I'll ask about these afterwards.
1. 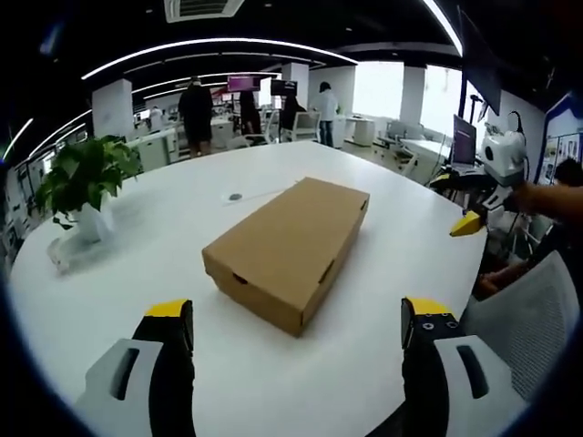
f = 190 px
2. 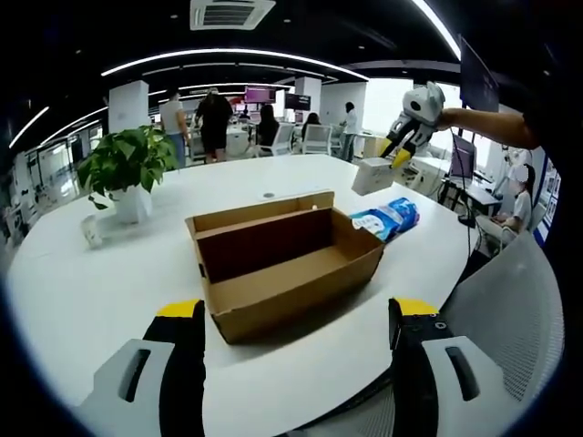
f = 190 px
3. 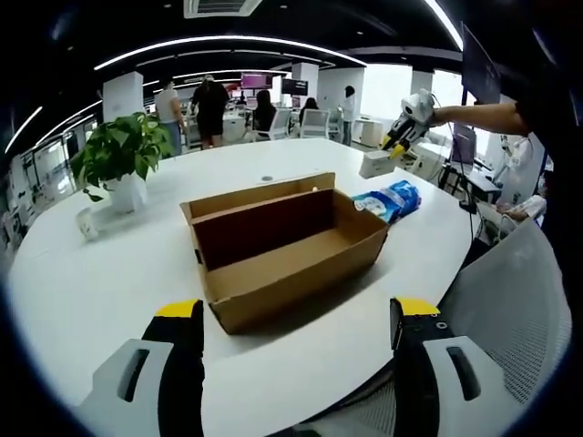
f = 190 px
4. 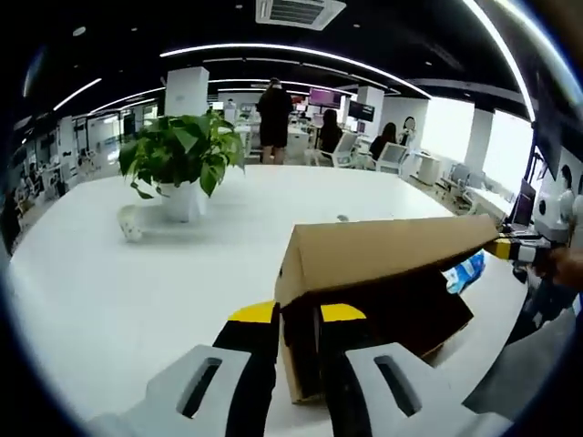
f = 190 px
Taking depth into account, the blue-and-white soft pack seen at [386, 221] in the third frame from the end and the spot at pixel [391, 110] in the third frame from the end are 18.3 ft apart.
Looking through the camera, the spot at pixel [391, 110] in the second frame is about 14.7 ft away.
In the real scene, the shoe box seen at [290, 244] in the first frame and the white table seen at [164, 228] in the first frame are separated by 1.2 ft, point to point.
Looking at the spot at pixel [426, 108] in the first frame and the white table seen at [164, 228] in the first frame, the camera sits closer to the white table seen at [164, 228] in the first frame.
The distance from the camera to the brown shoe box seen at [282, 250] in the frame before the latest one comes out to 1.2 ft.
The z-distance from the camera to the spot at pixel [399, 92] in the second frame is 13.4 ft.
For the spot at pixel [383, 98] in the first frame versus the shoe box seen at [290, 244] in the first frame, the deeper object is the spot at pixel [383, 98] in the first frame.
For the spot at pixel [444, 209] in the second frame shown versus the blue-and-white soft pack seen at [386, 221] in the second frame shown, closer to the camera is the blue-and-white soft pack seen at [386, 221] in the second frame shown.
